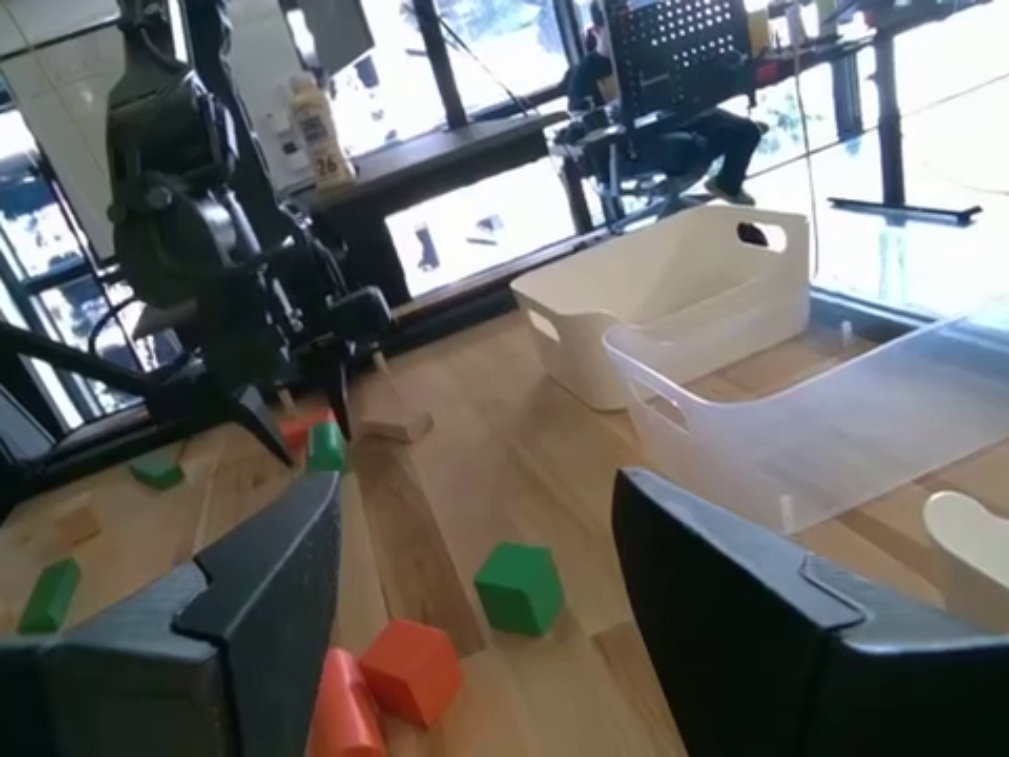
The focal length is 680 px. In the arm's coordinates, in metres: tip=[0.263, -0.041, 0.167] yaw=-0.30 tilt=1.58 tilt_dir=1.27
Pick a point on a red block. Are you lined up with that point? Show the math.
Red block: pixel (410, 661)
Going straight down, the gripper lands: below the image
Offset right in the image ≈ -0.063 m
Offset up in the image ≈ 0.141 m
Image right, in the arm's axes = (cos(yaw), sin(yaw)) = (cos(-0.30), sin(-0.30)) = (0.955, -0.296)
Image up, in the arm's axes = (-sin(yaw), cos(yaw)) = (0.296, 0.955)
Move = offset right × image right + offset up × image up = -0.063 × (0.955, -0.296) + 0.141 × (0.296, 0.955) = (-0.018, 0.153) m
Target = tip + move = (0.263, -0.041) + (-0.018, 0.153) = (0.245, 0.112) m
Distance to move = √((-0.018)² + 0.153²) = 0.154 m
Lined up (within 0.02 m)? 0.154 ≥ 0.02, so no
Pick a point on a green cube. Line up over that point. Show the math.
Green cube: pixel (518, 581)
Going straight down, the gripper lands: below the image
Offset right in the image ≈ -0.010 m
Offset up in the image ≈ 0.173 m
Image right, in the arm's axes = (cos(yaw), sin(yaw)) = (cos(-0.30), sin(-0.30)) = (0.955, -0.296)
Image up, in the arm's axes = (-sin(yaw), cos(yaw)) = (0.296, 0.955)
Move = offset right × image right + offset up × image up = -0.010 × (0.955, -0.296) + 0.173 × (0.296, 0.955) = (0.042, 0.168) m
Target = tip + move = (0.263, -0.041) + (0.042, 0.168) = (0.305, 0.127) m
Distance to move = √(0.042² + 0.168²) = 0.173 m
Lined up to begin with (within 0.02 m)? 0.173 ≥ 0.02, so no
